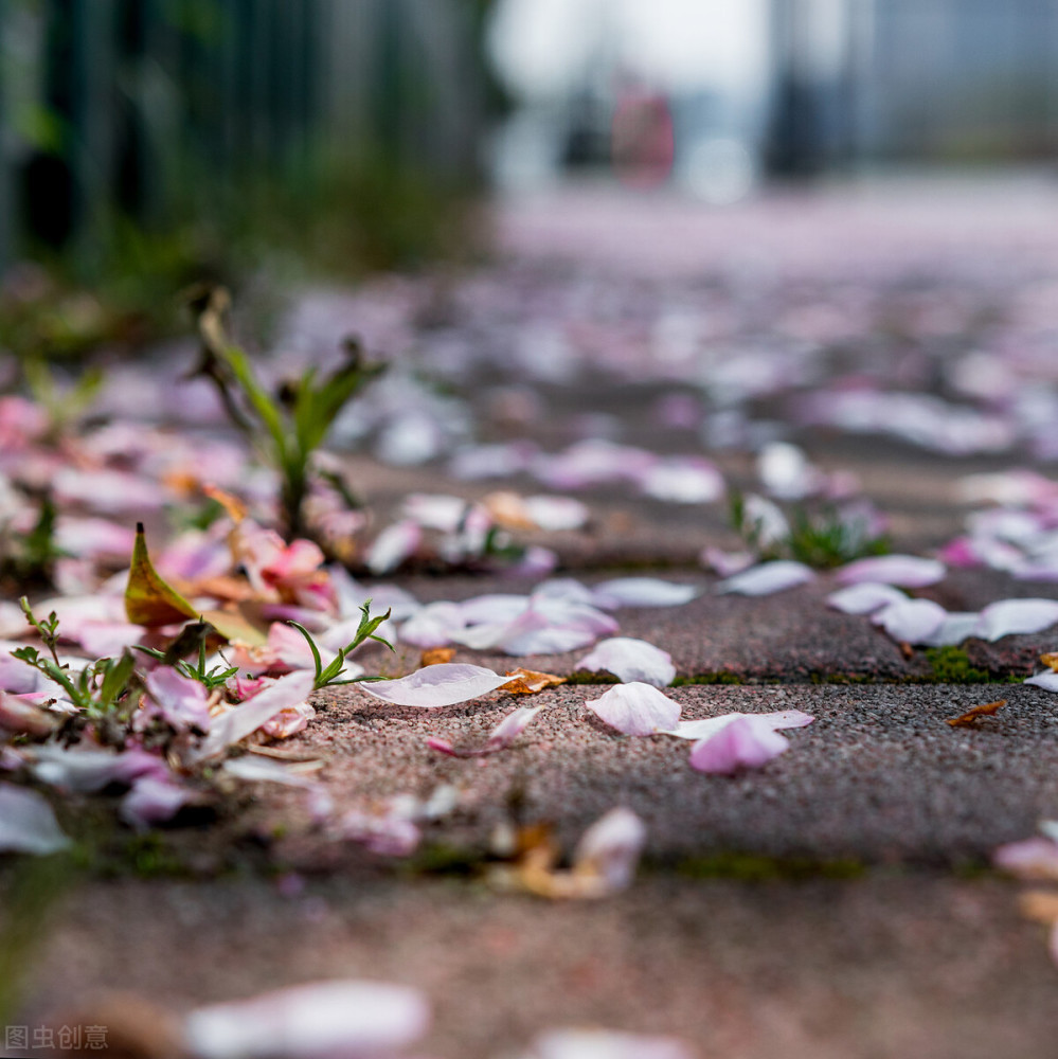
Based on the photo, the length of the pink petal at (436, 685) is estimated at 2.3 centimeters.
